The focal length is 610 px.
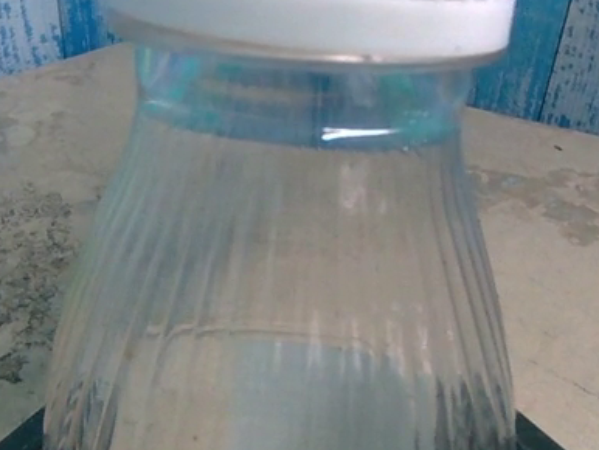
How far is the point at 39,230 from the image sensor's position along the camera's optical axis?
14.02 inches

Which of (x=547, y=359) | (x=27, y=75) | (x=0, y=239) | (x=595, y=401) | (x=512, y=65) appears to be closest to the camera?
(x=595, y=401)

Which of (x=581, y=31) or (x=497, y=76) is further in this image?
(x=497, y=76)

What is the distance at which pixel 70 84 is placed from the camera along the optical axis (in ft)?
1.91

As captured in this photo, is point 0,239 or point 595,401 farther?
point 0,239

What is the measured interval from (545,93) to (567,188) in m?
0.21

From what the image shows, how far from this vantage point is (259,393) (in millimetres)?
69

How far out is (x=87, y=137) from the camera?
18.82 inches

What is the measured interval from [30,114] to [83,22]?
0.726 feet

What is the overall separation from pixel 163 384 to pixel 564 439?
23.7 cm

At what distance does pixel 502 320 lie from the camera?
0.32m

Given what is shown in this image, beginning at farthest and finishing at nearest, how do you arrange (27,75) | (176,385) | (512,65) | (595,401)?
(512,65)
(27,75)
(595,401)
(176,385)

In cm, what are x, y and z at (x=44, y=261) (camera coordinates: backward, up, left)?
(-33.0, -2.0, 14.2)

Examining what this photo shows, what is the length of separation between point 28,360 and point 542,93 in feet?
1.85

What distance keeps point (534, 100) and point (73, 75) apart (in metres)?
0.48

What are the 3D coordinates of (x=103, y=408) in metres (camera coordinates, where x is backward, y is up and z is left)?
(-0.068, -0.021, 0.022)

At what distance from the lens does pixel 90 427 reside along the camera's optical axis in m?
0.07

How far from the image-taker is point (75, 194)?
0.40 m

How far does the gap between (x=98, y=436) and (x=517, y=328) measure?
28.6 cm

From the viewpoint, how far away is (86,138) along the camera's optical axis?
1.558 ft

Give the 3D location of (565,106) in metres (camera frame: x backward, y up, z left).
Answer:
(-0.634, 0.123, -0.276)

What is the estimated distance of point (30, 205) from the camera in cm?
38.0

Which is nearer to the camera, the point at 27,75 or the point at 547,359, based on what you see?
the point at 547,359
